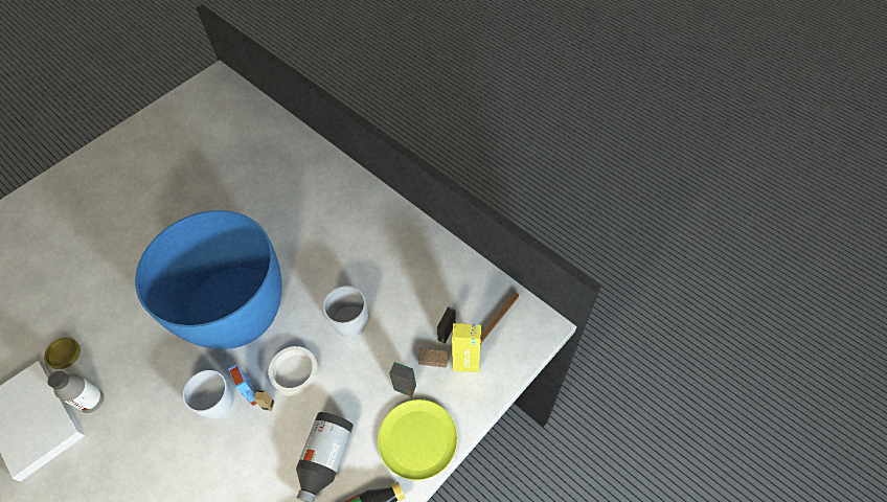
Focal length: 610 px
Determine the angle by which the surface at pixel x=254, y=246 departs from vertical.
11 degrees
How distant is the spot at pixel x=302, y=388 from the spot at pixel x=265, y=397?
7.2 cm
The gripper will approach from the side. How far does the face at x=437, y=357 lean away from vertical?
89 degrees
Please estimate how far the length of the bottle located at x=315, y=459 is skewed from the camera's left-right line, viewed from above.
74 degrees
